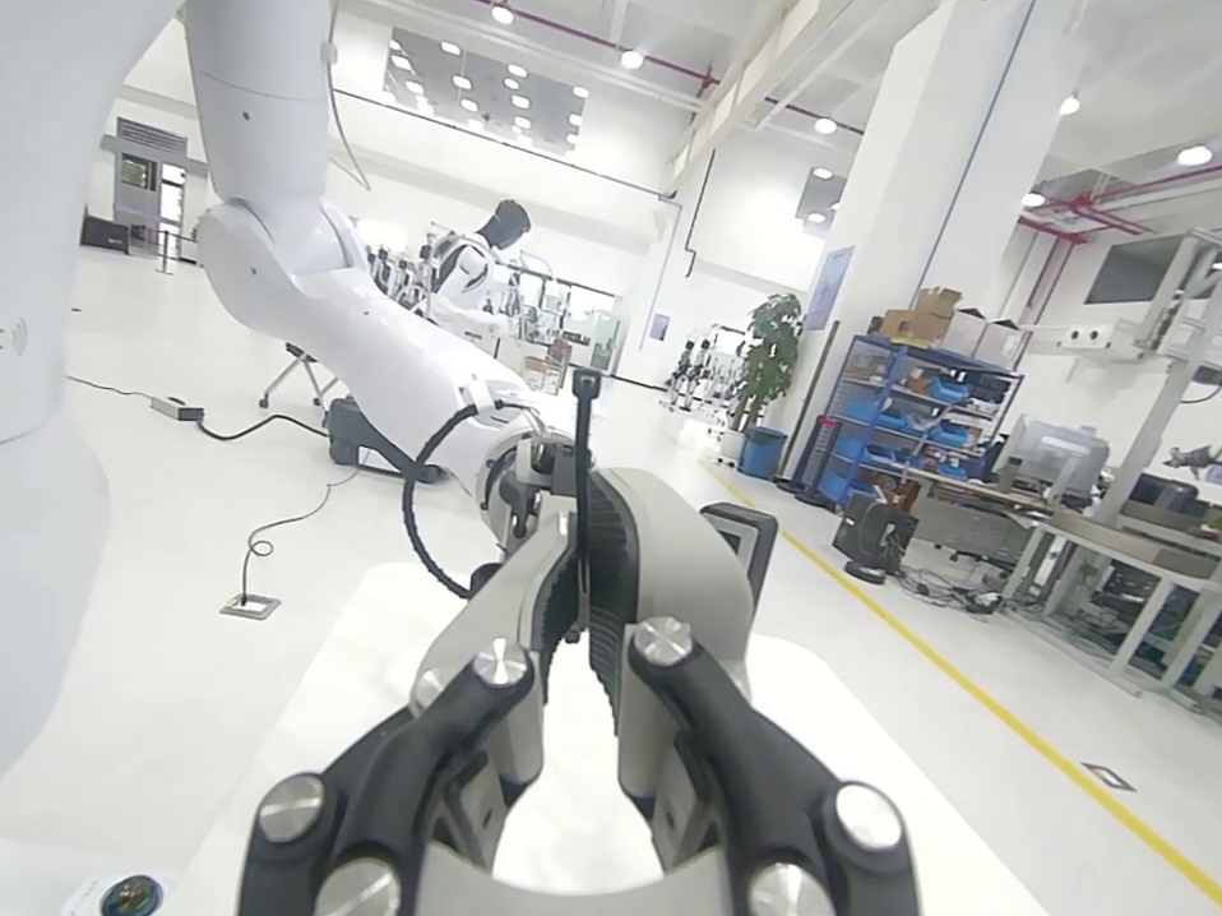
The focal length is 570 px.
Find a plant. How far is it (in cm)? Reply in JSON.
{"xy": [771, 341], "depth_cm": 542.0}
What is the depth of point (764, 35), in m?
5.878
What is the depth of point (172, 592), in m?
1.630
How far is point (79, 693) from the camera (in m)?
1.229
